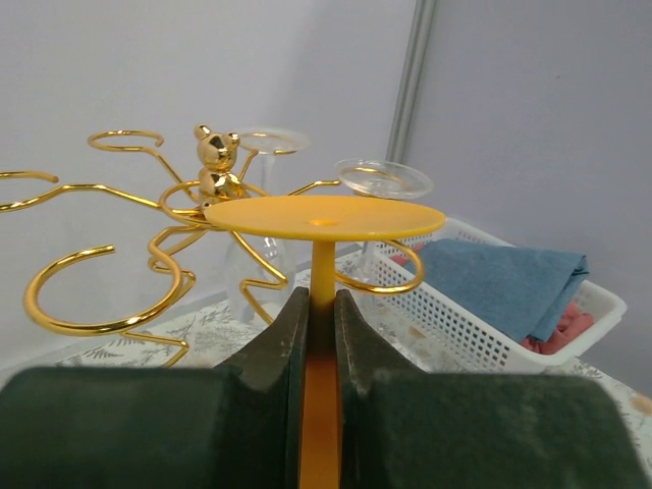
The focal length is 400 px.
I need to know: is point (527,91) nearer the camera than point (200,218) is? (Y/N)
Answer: N
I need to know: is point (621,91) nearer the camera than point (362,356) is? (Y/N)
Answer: N
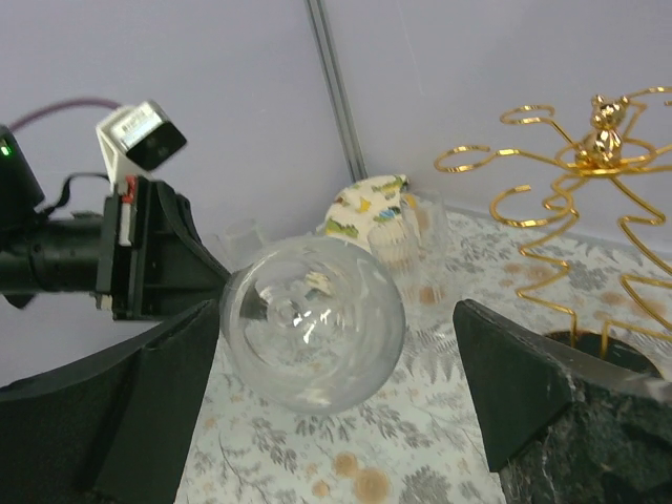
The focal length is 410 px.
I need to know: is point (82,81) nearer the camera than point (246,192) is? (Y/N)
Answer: Y
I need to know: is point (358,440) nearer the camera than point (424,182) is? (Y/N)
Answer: Y
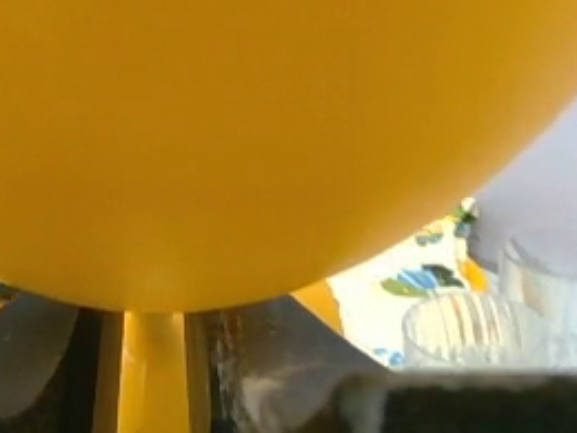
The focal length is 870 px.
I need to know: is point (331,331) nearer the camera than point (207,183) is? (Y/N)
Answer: N
